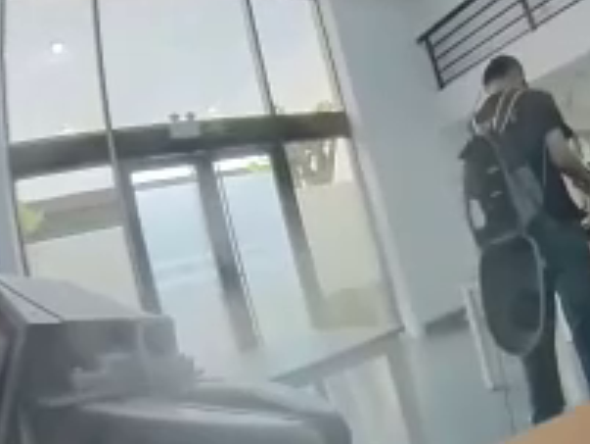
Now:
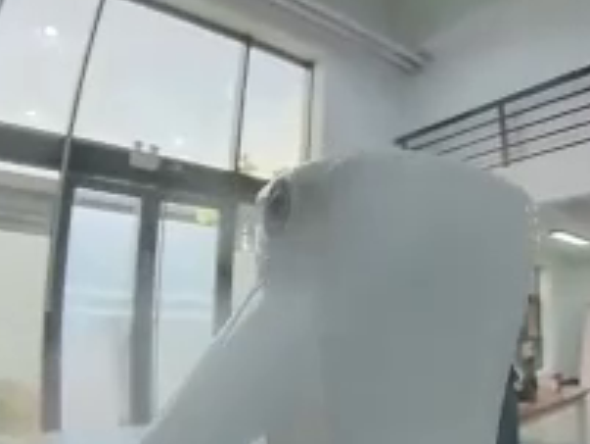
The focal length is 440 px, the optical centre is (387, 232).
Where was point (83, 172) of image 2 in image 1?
[132, 158]
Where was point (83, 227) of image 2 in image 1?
[149, 208]
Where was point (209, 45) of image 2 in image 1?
[209, 4]
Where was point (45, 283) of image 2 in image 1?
[131, 267]
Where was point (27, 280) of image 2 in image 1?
[114, 269]
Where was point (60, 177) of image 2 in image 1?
[113, 170]
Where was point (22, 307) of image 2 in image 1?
[116, 295]
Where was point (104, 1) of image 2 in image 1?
out of view
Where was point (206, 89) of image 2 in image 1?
[221, 46]
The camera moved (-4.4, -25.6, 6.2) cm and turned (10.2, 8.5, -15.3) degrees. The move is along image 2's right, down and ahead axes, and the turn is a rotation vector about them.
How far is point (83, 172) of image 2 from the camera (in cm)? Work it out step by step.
Match in image 1: (132, 158)
Lens distortion: too large to triangulate
Estimated depth ≈ 459.8 cm
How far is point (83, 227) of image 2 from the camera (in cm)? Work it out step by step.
Match in image 1: (149, 208)
Lens distortion: too large to triangulate
Estimated depth ≈ 456.0 cm
